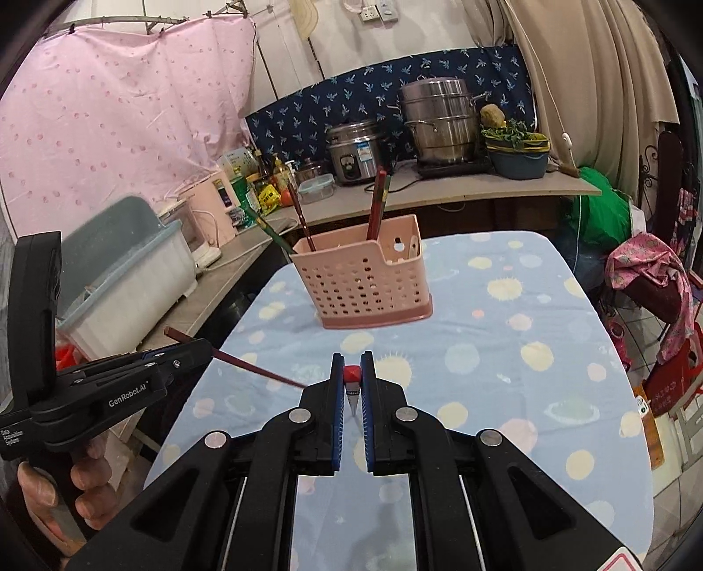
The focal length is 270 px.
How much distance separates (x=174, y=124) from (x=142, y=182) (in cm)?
31.5

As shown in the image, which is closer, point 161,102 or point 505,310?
point 505,310

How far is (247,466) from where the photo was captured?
0.06m

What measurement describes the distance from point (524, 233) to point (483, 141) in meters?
0.54

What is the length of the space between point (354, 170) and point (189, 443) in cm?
102.9

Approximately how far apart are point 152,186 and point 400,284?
0.93 m

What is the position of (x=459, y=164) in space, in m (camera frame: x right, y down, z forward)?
(0.376, -0.462, 0.836)

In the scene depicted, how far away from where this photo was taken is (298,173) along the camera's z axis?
1204 millimetres

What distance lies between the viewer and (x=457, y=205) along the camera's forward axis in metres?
0.81

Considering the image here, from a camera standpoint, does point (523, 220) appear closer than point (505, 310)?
No

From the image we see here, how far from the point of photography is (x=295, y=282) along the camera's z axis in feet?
2.08

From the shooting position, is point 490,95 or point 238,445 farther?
point 490,95

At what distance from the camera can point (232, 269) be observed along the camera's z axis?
2.126ft

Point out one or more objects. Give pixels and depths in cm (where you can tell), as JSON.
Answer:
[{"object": "pink perforated utensil holder", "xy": [369, 281], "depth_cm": 38.4}, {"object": "brighter red chopstick", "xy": [352, 376]}]

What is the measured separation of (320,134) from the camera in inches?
47.64

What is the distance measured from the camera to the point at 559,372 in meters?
0.25

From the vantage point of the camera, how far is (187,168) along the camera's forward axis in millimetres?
862

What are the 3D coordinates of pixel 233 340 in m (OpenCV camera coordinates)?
(-0.244, 0.093, 0.515)
